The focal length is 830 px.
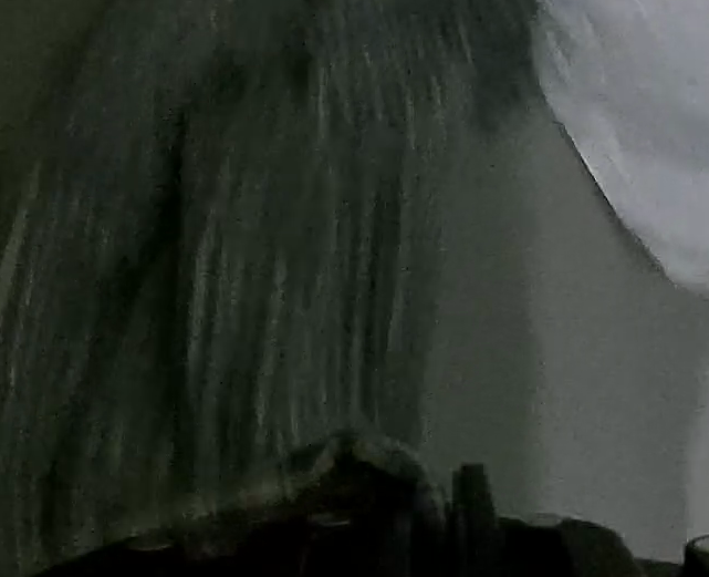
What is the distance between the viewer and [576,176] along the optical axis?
2.590 ft

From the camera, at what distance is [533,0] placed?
0.65 metres

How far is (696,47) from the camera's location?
0.64 metres

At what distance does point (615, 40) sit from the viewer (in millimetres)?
659

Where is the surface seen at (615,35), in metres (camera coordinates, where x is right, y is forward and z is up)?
(0.218, 0.656, 0.214)

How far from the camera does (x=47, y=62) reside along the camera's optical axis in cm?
32.5

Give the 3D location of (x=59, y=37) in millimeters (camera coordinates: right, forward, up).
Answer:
(-129, 332, 106)

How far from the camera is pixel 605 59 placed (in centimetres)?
68.0

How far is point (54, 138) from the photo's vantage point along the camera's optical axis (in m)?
0.32

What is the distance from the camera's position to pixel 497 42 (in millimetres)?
563

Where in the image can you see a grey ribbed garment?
(241, 204)
